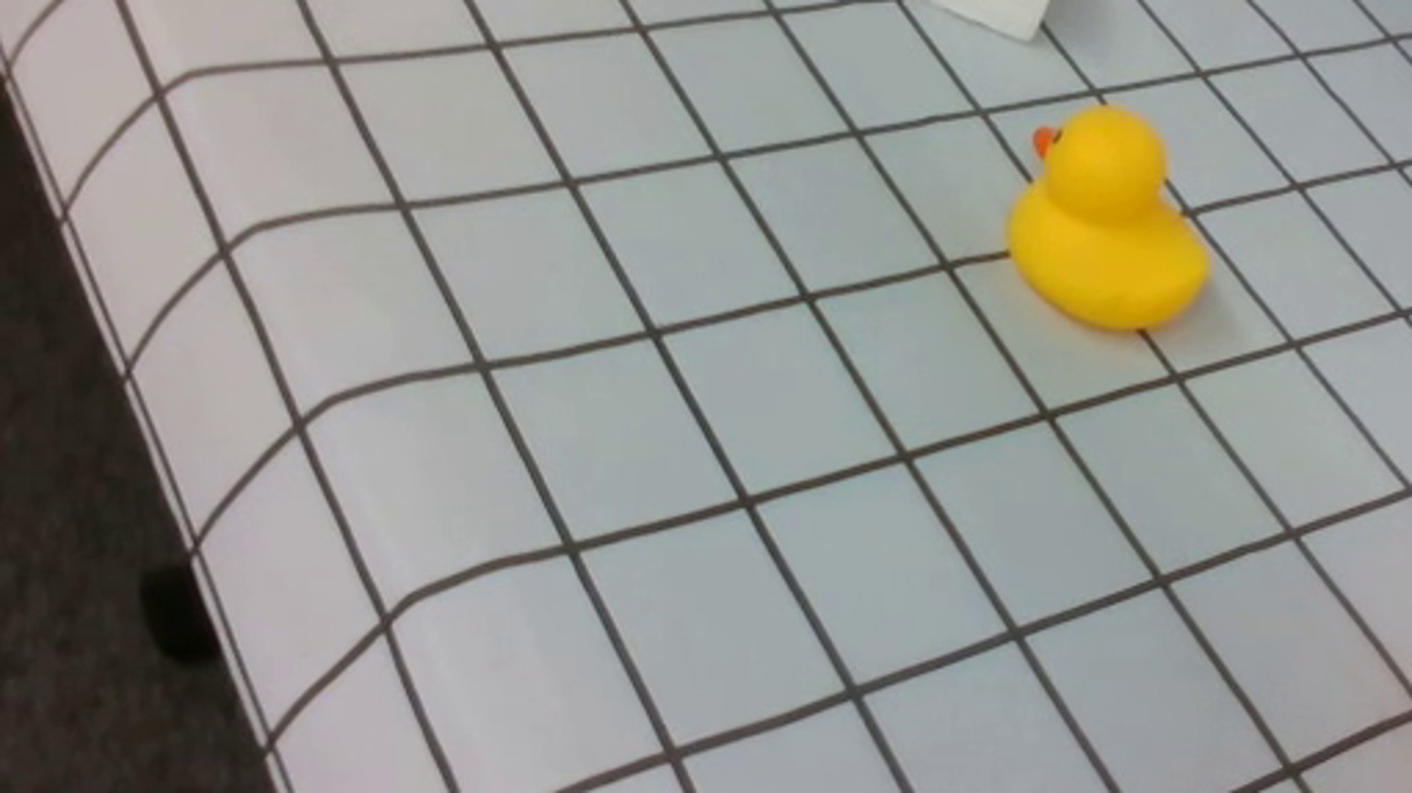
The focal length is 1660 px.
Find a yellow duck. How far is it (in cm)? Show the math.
Pixel: (1101, 247)
Edges: (1058, 130), (1138, 326)
Apparent size = √((1138 - 1058)² + (326 - 130)²) = 212 px
Physical size ≈ 5.2 cm
Depth = focal length · physical size / apparent size = 1660 · 5.2 / 212 = 40.7 cm
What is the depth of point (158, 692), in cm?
116.8
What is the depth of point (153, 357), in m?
0.36
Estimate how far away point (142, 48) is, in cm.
39.1
